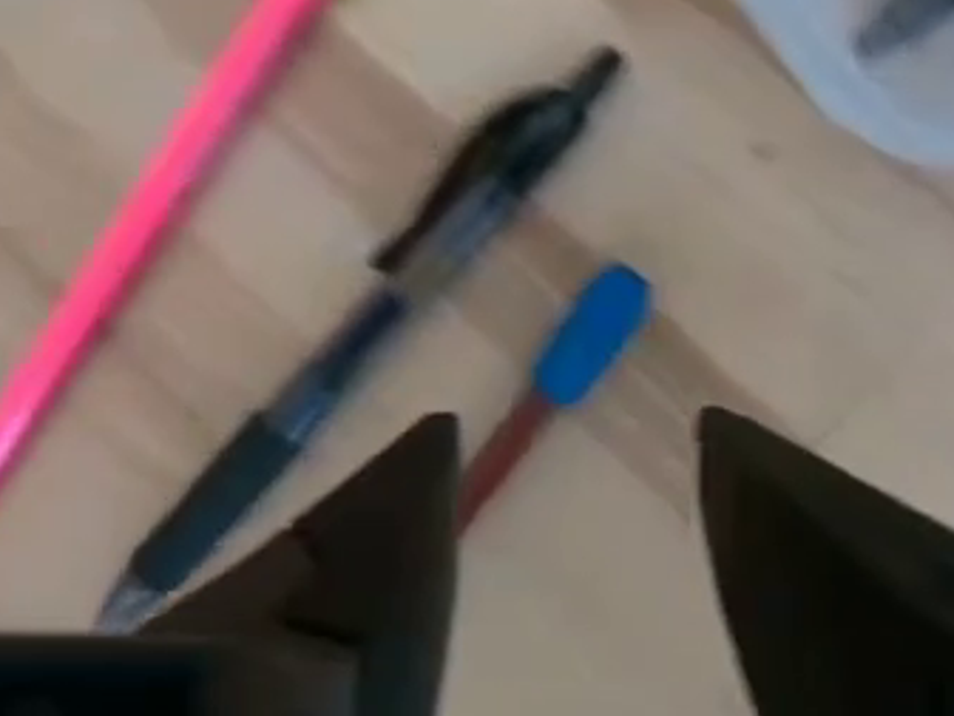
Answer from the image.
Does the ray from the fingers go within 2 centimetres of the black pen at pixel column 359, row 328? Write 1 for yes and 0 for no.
0
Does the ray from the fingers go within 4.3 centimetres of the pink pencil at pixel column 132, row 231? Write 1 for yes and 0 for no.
0
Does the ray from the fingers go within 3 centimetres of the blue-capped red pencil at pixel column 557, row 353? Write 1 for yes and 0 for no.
1
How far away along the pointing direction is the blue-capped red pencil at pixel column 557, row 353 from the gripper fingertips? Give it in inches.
About 1.9 inches.
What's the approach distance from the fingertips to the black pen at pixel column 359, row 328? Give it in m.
0.055 metres or so.
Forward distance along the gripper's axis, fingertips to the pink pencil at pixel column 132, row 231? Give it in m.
About 0.065 metres.
